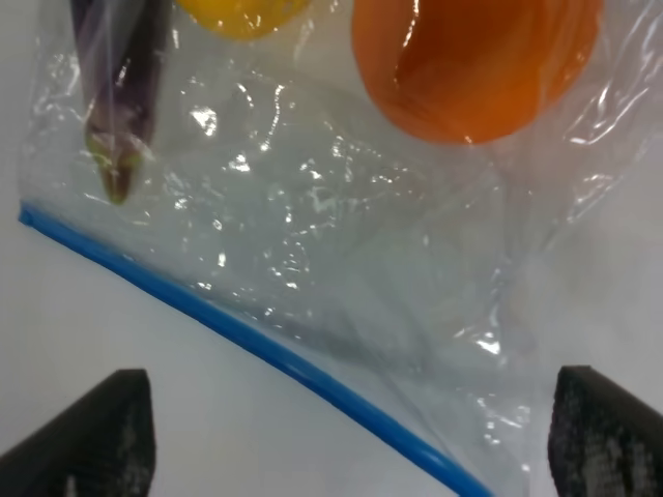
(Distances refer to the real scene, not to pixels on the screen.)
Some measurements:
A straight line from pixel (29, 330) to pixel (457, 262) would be 23.0 centimeters long.
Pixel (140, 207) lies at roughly 30.3 centimeters from the camera.
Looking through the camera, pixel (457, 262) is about 23.4 centimeters away.
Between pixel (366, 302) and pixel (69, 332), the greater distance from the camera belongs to pixel (69, 332).
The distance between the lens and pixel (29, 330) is 33.0 centimeters.
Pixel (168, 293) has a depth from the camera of 29.2 centimeters.
